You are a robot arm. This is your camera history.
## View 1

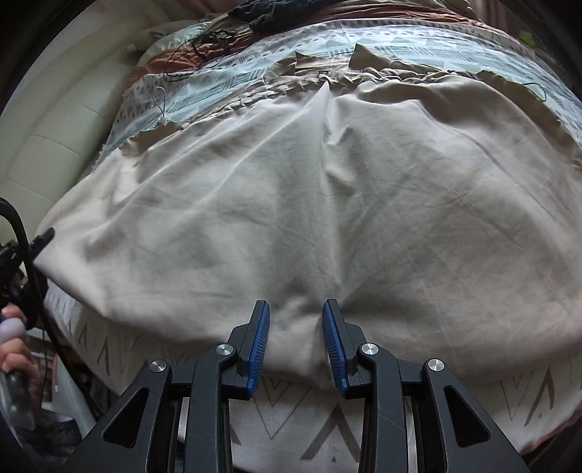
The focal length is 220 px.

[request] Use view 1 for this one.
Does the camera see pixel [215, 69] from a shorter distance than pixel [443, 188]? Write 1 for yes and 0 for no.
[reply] 0
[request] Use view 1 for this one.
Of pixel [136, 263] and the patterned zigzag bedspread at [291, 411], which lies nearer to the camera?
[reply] the patterned zigzag bedspread at [291, 411]
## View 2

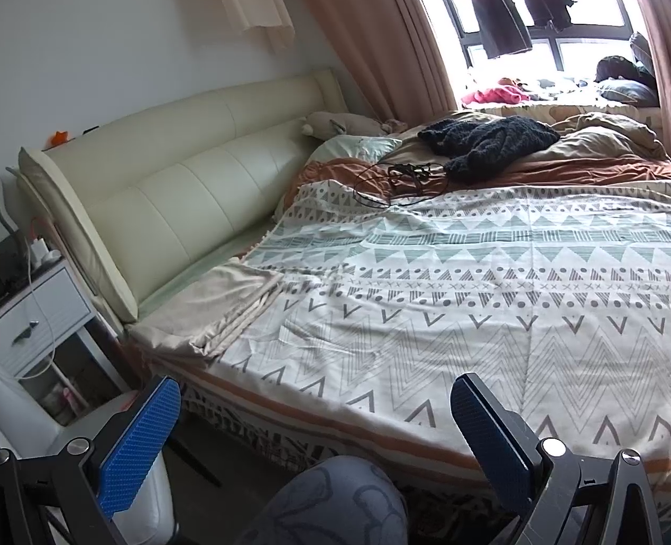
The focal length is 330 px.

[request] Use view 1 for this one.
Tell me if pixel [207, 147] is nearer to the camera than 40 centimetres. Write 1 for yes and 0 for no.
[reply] 1
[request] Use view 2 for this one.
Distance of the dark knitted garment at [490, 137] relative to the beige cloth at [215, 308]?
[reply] around 112.7 centimetres
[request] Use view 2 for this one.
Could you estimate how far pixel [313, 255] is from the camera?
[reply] around 92.1 centimetres
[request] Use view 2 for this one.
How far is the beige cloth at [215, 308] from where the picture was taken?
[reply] around 72.2 centimetres
